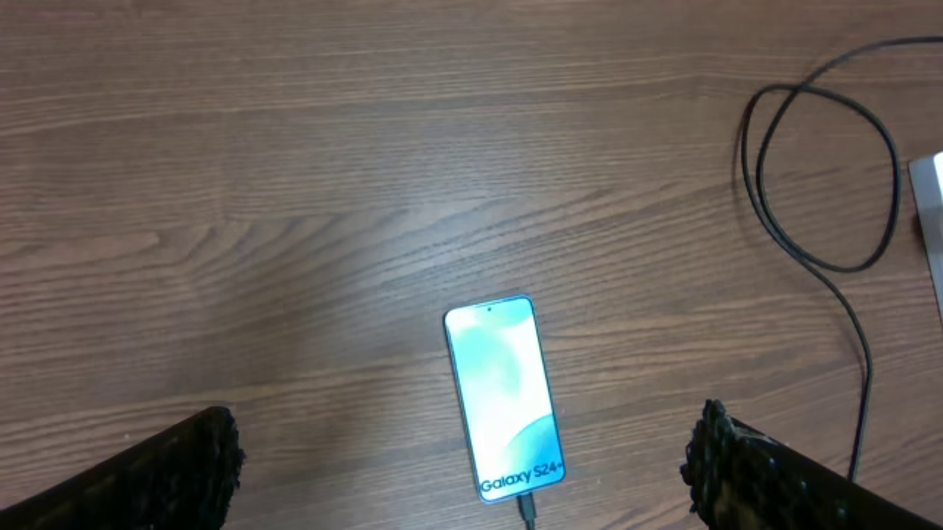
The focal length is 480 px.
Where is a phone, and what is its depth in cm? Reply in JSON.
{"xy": [503, 383], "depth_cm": 39.2}
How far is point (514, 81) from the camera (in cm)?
42.4
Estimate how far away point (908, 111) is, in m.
0.52
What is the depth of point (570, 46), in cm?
43.8
